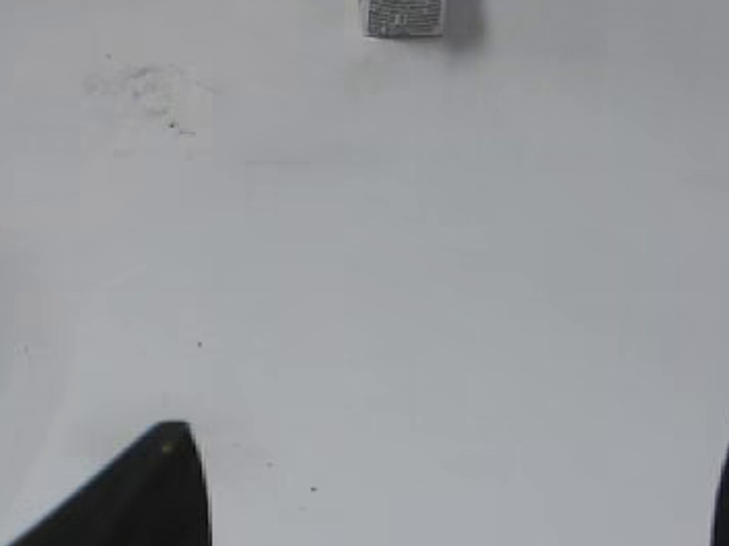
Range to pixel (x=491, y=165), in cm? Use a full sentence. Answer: Pixel (x=491, y=165) lies at roughly 47.0 cm from the camera.
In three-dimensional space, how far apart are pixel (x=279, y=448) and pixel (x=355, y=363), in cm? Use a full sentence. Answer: The real-world distance between pixel (x=279, y=448) and pixel (x=355, y=363) is approximately 4.6 cm.
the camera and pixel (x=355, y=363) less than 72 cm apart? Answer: Yes.
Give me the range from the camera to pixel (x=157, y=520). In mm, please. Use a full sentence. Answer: From the viewpoint of this photo, pixel (x=157, y=520) is 104 mm away.
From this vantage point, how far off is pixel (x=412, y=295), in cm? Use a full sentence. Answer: Relative to the camera, pixel (x=412, y=295) sits at a depth of 42.0 cm.
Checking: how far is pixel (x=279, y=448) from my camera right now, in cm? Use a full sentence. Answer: The distance from the camera to pixel (x=279, y=448) is 37.5 cm.
